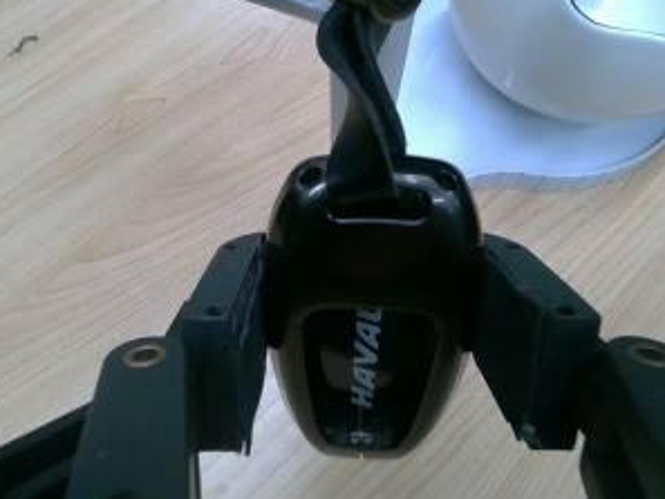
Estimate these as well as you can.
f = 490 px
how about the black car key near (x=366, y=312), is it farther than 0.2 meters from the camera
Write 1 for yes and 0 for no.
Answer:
0
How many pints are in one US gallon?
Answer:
8 pints
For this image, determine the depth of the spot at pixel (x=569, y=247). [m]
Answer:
0.236 meters
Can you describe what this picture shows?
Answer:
A black gripper holds a glossy dark key fob with a strap above a light wood-grain surface, with part of a white object in the upper right.
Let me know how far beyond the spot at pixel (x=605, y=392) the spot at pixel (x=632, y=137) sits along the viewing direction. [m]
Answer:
0.176 meters
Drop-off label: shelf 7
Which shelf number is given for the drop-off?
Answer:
Shelf 7
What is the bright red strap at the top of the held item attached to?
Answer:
The strap is black, not red, and it is looped through the slot at the top of the fob.
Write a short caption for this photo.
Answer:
A shiny fob gripped between two black jaws over a wood-grain surface.
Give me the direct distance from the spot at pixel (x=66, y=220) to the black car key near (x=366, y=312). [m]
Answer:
0.200 meters
